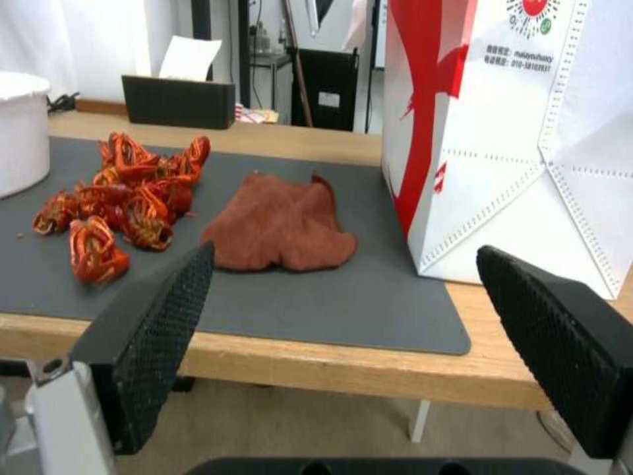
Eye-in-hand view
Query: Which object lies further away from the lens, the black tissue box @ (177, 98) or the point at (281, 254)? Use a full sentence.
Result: Between the point at (281, 254) and the black tissue box @ (177, 98), the one that lies farther from the camera is the black tissue box @ (177, 98).
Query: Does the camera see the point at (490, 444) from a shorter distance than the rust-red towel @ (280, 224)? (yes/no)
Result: no
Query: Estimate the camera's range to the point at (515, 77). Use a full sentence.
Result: The estimated depth of the point at (515, 77) from the camera is 25.5 cm.
